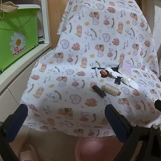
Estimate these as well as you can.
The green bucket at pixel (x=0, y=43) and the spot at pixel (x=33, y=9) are 10 in apart.
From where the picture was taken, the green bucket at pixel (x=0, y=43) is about 9 in away.
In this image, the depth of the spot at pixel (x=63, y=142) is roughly 19 in.
